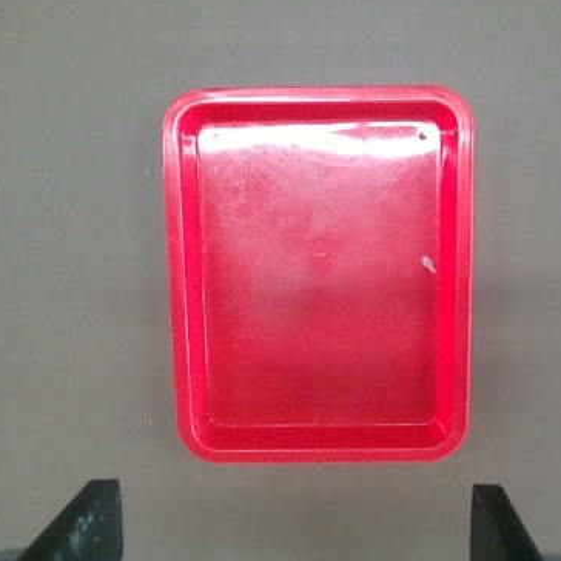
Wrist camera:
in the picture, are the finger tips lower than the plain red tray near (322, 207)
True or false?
true
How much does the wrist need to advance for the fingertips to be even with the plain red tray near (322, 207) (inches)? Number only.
15.4
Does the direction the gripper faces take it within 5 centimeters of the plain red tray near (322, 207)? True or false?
false
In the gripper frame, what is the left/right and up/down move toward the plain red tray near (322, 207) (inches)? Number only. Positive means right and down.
(-0.1, -3.2)
